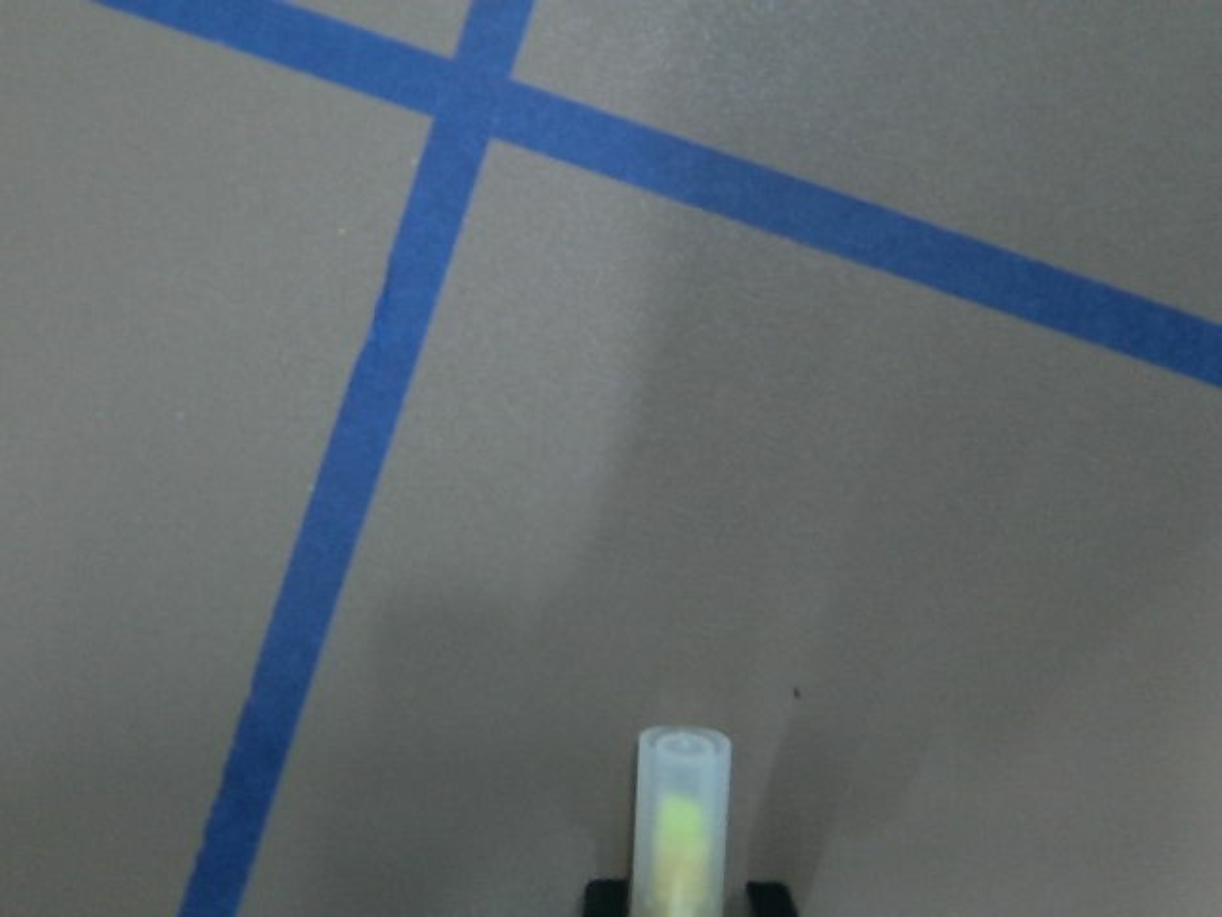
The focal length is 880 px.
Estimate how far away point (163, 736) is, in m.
0.159
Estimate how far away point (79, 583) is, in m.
0.157
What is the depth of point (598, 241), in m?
0.152
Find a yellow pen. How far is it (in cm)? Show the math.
Pixel: (684, 812)
Opposite edges: (634, 820), (726, 825)
Size in pixels = √((726 − 634)² + (825 − 820)²) = 92 px
Real size ≈ 1.5 cm
Distance = focal length × real size ÷ size in pixels = 880 × 1.5 ÷ 92 = 14.3 cm
